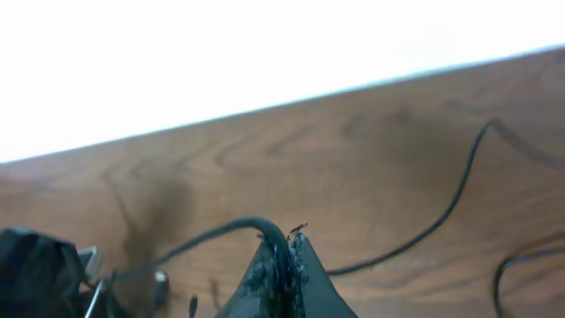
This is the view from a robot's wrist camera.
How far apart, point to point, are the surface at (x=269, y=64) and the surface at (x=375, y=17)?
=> roughly 18.0 cm
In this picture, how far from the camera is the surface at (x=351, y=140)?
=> Estimated at 48.5 cm.
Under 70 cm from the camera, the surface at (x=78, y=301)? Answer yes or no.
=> yes
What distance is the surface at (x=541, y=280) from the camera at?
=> That's 32.0 cm.
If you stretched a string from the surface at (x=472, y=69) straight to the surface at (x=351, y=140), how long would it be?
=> approx 23.4 cm
